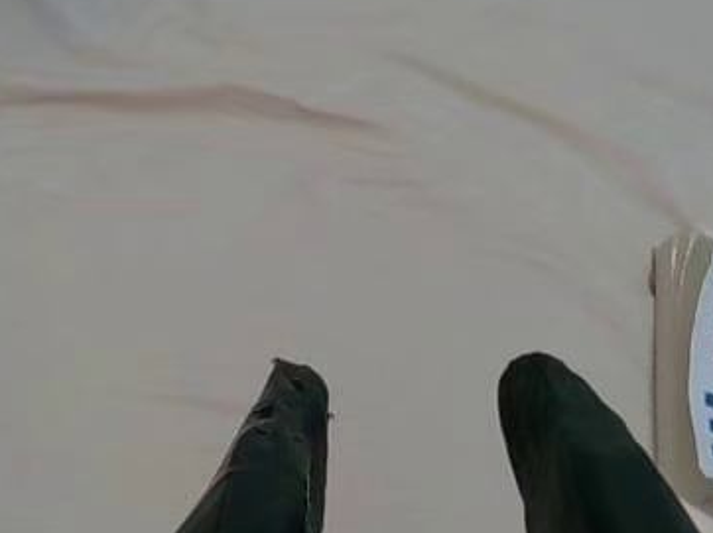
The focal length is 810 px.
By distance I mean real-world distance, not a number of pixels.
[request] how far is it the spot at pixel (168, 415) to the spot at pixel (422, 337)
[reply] 5.6 inches.
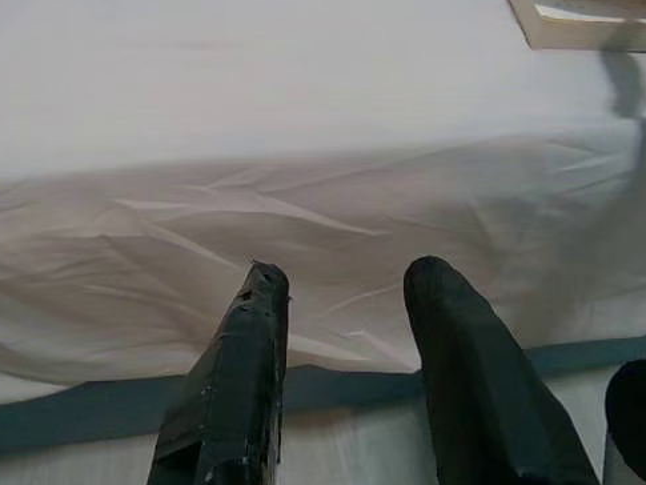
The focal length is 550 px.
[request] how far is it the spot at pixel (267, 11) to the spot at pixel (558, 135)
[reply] 7.4 inches.
